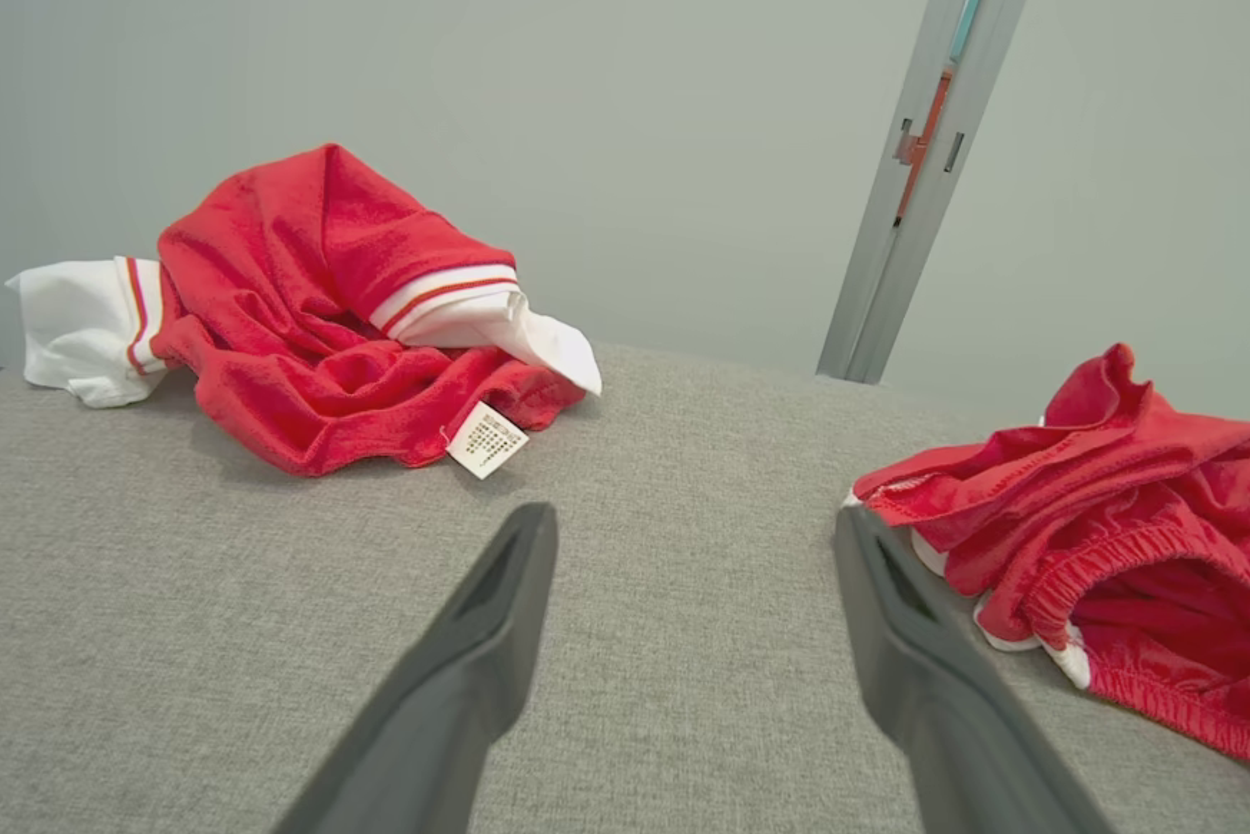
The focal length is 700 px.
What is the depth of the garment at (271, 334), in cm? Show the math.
Real size: about 20.0 cm
Edge pixels: (77, 393), (513, 263)
Size in pixels = sqrt((513 - 77)^2 + (393 - 263)^2) = 455 px
Depth = focal length * real size / size in pixels = 700 * 20.0 / 455 = 30.8 cm
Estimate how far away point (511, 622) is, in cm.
8.1
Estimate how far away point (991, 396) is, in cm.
78.8
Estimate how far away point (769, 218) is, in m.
0.691
